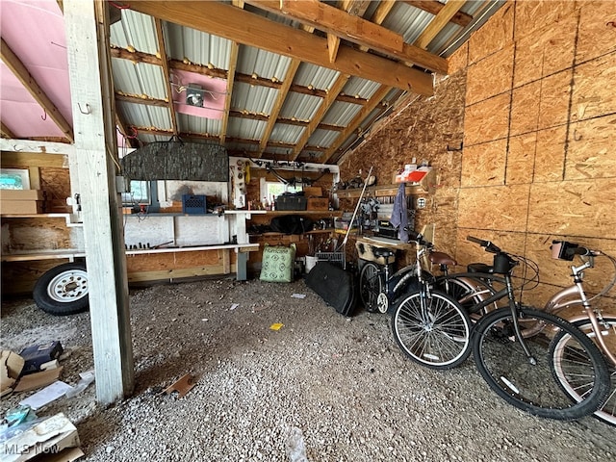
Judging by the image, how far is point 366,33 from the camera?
96.0 inches

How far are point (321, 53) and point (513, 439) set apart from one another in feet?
11.8

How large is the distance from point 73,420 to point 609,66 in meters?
4.74

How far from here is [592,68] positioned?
2.06 m

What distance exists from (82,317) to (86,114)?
2.86 m

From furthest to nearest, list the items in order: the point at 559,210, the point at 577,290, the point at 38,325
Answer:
the point at 38,325 > the point at 559,210 > the point at 577,290

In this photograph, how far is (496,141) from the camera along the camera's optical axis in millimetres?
2732

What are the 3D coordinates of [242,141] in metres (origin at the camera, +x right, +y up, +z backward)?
(-1.19, 1.62, -4.43)

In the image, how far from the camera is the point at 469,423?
165cm

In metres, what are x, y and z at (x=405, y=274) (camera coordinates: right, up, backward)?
(1.19, -0.53, -3.00)

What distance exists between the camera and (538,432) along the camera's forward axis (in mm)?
1581

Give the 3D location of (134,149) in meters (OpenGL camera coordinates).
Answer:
(-2.91, 1.36, -4.11)

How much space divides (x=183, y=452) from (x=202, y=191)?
157 inches

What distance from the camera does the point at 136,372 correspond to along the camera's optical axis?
2.10m

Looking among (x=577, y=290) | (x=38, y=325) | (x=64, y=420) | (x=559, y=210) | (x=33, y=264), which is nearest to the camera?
(x=64, y=420)

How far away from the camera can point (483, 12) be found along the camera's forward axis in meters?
2.63

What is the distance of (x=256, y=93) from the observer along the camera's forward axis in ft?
11.0

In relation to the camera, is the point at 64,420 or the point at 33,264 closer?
the point at 64,420

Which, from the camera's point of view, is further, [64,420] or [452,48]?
[452,48]

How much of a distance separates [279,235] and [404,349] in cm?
350

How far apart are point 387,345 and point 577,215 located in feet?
6.86

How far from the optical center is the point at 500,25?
8.74ft
